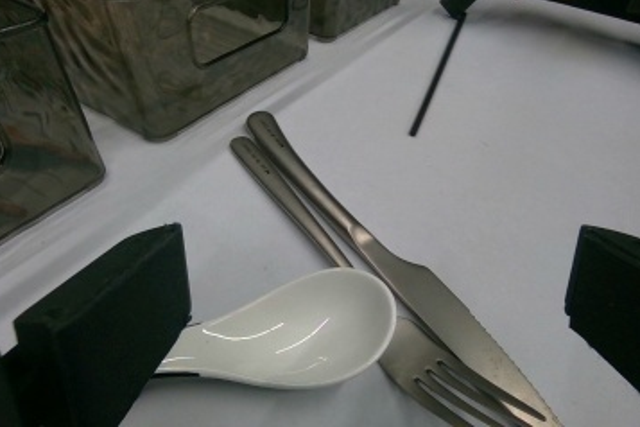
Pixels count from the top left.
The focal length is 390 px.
Query: open gripper how much for the white spoon?
Result: Something like 1.4 inches.
Query: What is the true length of the white spoon, not its size in pixels?
Result: It comes to about 2.6 inches.
